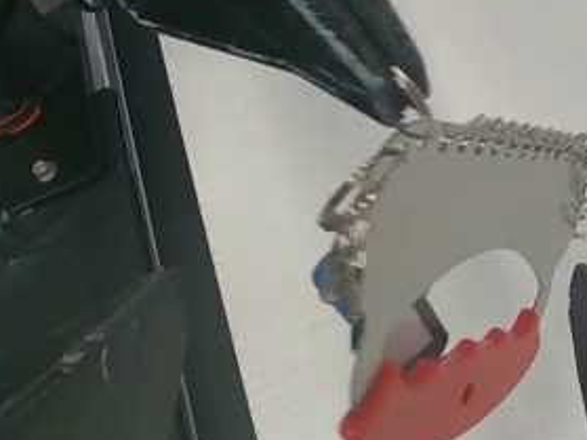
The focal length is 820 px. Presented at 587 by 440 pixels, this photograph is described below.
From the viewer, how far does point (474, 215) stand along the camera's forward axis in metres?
0.18

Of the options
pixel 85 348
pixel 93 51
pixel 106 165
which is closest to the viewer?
pixel 85 348

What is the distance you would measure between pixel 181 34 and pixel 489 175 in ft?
0.26

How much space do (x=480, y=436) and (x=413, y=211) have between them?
23.8 centimetres

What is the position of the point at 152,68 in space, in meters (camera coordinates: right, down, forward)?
(-0.088, -0.097, 0.532)

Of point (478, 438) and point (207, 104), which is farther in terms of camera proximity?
point (207, 104)

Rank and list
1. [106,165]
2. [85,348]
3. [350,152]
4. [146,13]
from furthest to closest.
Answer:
[106,165]
[350,152]
[146,13]
[85,348]

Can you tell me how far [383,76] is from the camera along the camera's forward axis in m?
0.16

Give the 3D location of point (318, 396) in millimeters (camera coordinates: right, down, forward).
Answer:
(13, 87, 409)

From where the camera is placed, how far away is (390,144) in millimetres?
165

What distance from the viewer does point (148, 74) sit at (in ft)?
1.75

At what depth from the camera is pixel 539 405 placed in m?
0.37

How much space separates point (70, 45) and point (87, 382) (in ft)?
1.53

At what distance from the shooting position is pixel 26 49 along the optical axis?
20.04 inches

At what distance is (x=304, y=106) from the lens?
48.0cm

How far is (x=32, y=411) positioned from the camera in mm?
90

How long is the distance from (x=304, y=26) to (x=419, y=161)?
36mm

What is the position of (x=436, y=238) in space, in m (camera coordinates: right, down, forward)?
(0.031, 0.004, 0.174)

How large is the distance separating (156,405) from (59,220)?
38.5 cm

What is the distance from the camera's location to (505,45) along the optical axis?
0.45m

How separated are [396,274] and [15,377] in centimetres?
9.0

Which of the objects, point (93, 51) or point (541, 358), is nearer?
point (541, 358)
